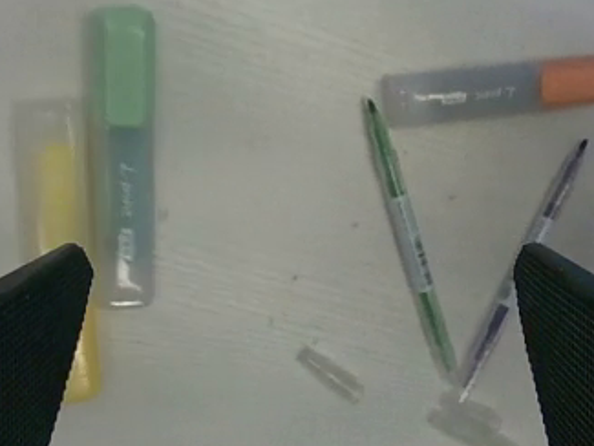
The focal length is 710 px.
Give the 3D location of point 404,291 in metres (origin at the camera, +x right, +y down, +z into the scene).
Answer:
(0.051, 0.032, 0.337)

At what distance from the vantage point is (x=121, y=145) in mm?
273

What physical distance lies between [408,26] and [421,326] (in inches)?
5.54

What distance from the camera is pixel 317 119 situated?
0.308 metres

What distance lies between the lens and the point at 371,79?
31.2 cm

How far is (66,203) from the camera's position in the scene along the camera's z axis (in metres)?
0.270

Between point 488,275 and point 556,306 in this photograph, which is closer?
point 556,306

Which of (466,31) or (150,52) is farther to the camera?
(466,31)

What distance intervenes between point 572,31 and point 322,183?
148 mm

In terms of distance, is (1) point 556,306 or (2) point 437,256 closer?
(1) point 556,306

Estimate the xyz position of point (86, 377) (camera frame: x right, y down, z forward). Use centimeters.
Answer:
(-8.1, 6.0, 28.3)

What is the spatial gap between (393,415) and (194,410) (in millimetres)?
97

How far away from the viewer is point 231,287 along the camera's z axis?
31.0 cm

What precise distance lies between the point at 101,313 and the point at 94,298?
13mm

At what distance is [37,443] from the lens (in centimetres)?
13.0

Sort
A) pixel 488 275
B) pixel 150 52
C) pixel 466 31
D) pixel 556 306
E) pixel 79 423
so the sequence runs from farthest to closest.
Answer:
pixel 488 275
pixel 466 31
pixel 79 423
pixel 150 52
pixel 556 306

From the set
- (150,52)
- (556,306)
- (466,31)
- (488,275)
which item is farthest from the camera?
(488,275)

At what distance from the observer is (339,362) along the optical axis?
333 mm

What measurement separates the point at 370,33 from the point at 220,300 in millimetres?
133

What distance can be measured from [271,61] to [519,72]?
0.117 metres

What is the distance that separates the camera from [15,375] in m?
0.121

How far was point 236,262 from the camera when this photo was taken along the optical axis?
0.309m

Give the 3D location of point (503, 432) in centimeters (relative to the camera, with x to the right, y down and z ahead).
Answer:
(10.7, 10.8, 36.9)
